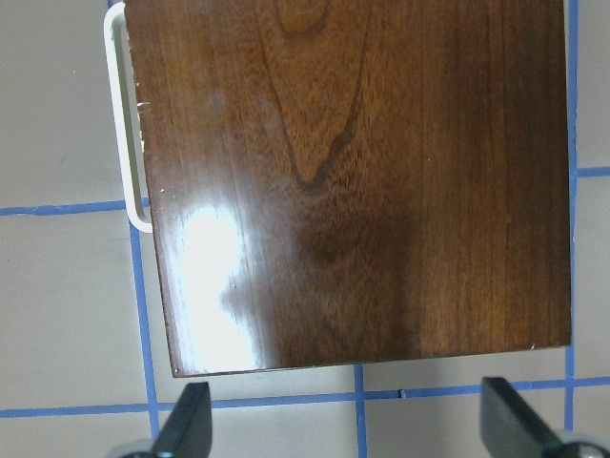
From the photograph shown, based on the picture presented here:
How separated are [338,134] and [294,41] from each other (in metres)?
0.062

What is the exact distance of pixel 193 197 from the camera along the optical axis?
28.3cm

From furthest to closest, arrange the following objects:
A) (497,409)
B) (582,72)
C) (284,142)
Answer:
(582,72), (284,142), (497,409)

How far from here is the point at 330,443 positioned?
20.41 inches

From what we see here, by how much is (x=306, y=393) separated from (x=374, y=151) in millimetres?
337

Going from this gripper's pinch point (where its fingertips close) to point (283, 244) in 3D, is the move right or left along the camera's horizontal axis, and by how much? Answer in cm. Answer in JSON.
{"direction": "left", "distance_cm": 2.8}

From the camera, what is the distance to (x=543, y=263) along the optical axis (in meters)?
0.285

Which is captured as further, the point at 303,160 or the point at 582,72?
the point at 582,72

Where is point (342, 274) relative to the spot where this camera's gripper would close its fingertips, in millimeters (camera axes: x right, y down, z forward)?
(10, -29, 127)

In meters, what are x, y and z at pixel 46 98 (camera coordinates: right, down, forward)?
(-0.284, -0.143, 0.479)

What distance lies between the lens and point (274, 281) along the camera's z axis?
0.288 m

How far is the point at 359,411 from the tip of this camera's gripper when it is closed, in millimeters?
387

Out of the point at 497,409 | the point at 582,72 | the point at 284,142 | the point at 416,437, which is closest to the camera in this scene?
the point at 497,409

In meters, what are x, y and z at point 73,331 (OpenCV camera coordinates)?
(-0.269, 0.116, 0.509)

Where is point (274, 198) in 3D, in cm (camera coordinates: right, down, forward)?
(-2.1, -2.0, 28.2)

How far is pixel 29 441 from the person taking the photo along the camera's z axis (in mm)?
526

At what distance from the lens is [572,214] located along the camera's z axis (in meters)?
0.484

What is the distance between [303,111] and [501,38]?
5.04 inches

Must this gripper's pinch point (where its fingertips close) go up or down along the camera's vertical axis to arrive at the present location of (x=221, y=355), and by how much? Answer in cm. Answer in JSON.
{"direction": "down", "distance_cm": 2.5}

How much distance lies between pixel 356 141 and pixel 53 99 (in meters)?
0.376

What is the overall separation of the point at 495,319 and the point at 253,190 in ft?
0.587

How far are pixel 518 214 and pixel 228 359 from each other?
0.690 ft

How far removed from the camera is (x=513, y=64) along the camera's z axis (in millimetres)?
270

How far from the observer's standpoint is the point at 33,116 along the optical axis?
481 mm

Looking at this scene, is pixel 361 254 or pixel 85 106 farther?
pixel 85 106

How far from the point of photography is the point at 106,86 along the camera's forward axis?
0.476 m
